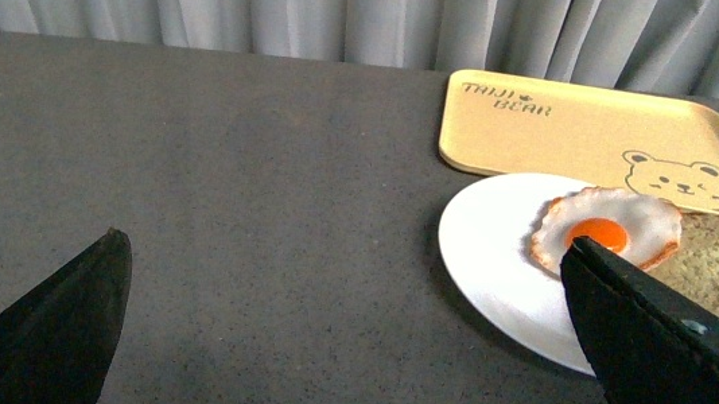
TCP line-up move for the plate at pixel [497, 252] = Right by 15.6 centimetres and down by 22.8 centimetres
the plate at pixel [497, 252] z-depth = 43.4 centimetres
